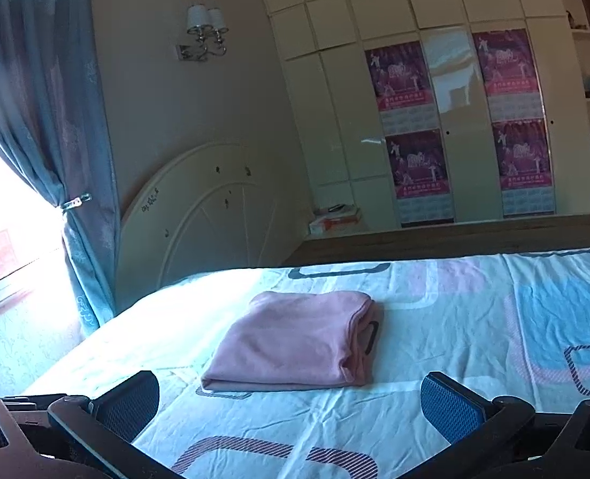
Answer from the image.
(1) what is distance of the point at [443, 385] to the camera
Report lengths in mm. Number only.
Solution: 104
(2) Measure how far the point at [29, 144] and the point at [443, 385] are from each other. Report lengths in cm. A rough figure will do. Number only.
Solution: 110
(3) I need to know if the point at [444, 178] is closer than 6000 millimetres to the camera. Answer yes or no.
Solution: yes
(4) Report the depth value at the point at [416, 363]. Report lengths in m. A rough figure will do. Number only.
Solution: 0.54
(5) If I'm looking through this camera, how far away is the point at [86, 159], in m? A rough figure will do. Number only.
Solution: 1.14
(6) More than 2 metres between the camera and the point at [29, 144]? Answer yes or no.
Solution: no
